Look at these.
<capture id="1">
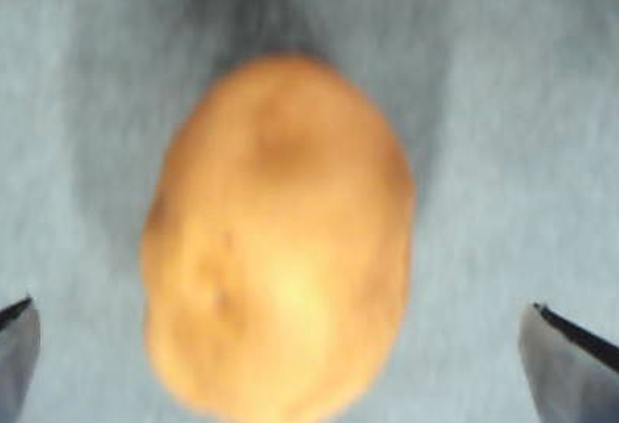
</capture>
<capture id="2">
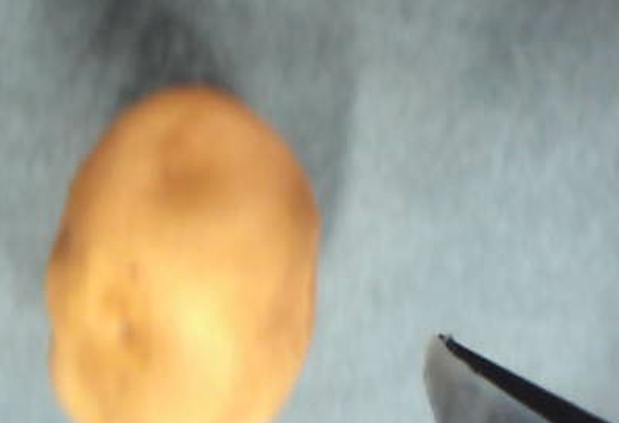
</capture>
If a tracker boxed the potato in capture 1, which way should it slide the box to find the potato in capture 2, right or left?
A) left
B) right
A
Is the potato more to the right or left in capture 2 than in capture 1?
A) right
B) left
B
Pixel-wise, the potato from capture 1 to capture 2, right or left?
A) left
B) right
A
